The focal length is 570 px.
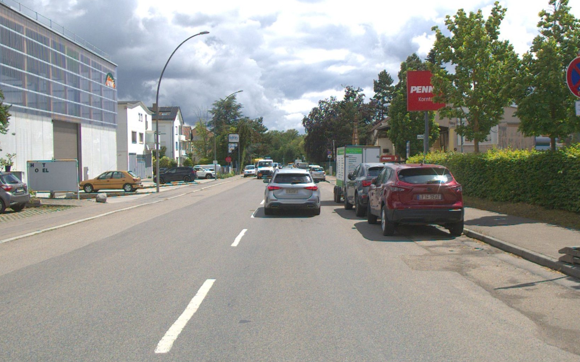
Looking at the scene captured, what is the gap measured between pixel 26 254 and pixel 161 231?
374cm

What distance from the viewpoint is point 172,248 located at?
37.1 feet

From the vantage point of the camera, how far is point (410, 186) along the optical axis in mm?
12422

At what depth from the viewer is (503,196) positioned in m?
18.7

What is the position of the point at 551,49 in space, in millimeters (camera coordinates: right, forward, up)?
(6885, 14772, 3297)

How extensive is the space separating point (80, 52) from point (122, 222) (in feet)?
128

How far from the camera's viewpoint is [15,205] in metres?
21.6

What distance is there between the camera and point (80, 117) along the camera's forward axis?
51.7 metres

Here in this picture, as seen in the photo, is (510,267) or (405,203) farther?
(405,203)

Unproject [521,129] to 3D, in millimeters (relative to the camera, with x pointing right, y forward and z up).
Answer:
(6640, 16158, 1413)

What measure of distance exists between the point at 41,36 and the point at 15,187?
84.7 ft

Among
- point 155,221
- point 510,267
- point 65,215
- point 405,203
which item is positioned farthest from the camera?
point 65,215

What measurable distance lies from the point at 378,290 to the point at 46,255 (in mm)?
6729

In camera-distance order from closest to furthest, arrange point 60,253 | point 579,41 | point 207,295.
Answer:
point 207,295
point 60,253
point 579,41

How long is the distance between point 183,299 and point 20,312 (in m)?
1.77

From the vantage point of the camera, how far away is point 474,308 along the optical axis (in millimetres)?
6341

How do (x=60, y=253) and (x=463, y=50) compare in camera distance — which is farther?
(x=463, y=50)

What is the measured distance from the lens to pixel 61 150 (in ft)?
157

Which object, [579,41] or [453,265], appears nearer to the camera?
[453,265]

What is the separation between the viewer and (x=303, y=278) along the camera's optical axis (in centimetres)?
817

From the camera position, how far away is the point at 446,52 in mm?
23306

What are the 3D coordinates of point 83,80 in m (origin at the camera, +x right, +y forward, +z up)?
(-18.88, 52.26, 8.83)

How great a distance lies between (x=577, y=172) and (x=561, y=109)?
268 centimetres
